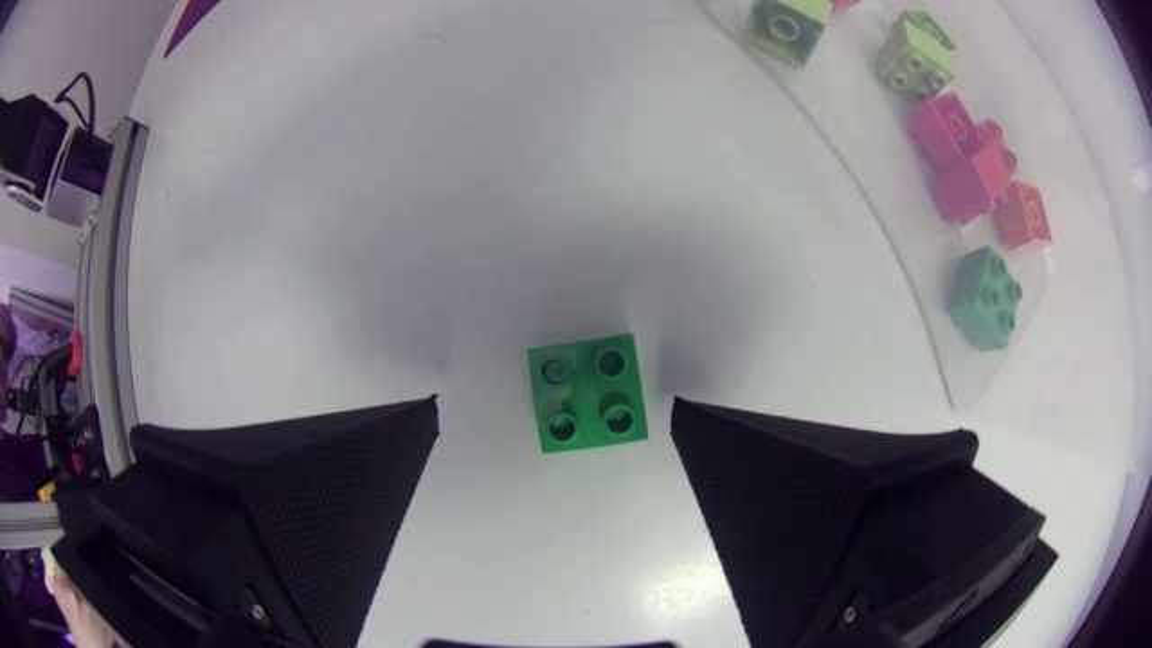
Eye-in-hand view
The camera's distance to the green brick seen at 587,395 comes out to eleven centimetres.
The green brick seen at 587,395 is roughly three centimetres across.
